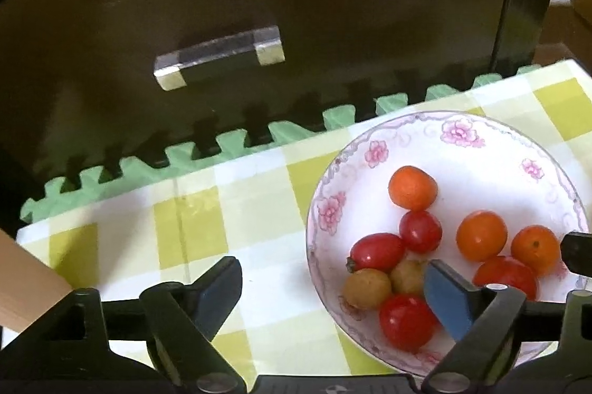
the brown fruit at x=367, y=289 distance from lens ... 21.5 centimeters
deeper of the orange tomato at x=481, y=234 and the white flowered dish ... the white flowered dish
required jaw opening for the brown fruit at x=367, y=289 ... 2.8 centimeters
